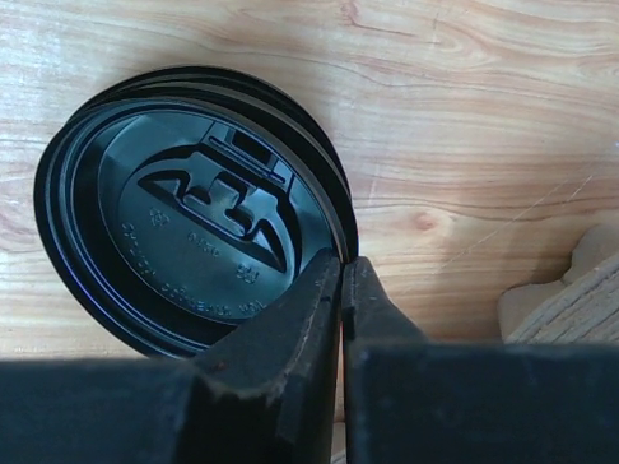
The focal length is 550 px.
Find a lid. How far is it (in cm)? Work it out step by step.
Position in the image: (195, 195)
Edges: (61, 276), (313, 123)
Apparent size = sqrt((313 - 61)**2 + (276 - 123)**2) = 295 px
Physical size ~ 9.0 cm
Distance = focal length * physical size / apparent size = 550 * 9.0 / 295 = 16.8 cm
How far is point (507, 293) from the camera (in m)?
0.23
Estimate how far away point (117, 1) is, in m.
0.16
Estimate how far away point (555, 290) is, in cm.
22.4
